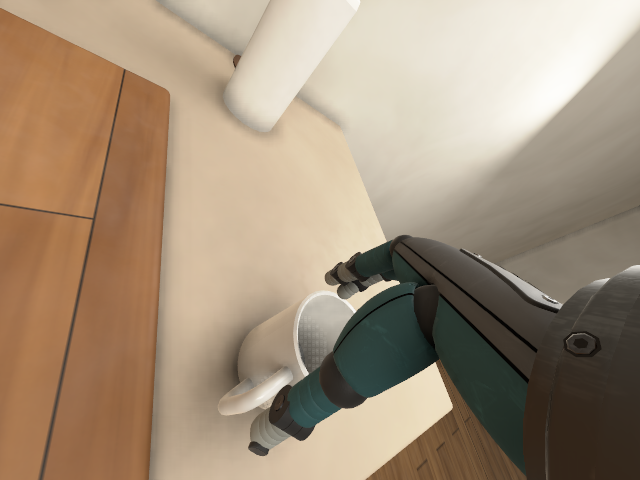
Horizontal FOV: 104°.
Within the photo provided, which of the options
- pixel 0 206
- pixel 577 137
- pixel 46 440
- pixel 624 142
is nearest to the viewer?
pixel 46 440

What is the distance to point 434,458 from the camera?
5.334 feet

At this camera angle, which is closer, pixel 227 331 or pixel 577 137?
pixel 227 331

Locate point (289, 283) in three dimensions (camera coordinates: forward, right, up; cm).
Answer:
(32.7, -4.0, -5.7)

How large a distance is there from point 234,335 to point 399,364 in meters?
0.214

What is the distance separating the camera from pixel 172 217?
0.265 m

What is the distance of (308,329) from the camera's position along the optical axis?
272mm

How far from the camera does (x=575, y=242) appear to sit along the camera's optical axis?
257.5 centimetres

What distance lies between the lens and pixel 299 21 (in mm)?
331

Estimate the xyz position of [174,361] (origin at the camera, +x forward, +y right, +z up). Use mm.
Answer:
(205, -119, -99)

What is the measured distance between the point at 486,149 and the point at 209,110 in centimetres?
108.7

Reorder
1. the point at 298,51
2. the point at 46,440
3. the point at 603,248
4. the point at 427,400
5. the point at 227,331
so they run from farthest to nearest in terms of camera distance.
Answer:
1. the point at 603,248
2. the point at 427,400
3. the point at 298,51
4. the point at 227,331
5. the point at 46,440

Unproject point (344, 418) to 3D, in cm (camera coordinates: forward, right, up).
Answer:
(28.4, 2.8, -20.1)

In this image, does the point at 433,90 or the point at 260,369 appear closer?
the point at 260,369

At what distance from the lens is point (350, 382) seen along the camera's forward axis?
79mm

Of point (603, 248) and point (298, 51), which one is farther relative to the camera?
point (603, 248)

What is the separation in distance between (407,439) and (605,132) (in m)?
1.603

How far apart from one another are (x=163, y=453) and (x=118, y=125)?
0.962 feet

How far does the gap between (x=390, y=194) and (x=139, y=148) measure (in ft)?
3.434

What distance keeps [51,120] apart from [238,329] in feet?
0.808

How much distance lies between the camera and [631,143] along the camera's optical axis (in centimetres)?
127.4

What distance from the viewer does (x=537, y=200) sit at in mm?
1639

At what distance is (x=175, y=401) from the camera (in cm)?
19.3
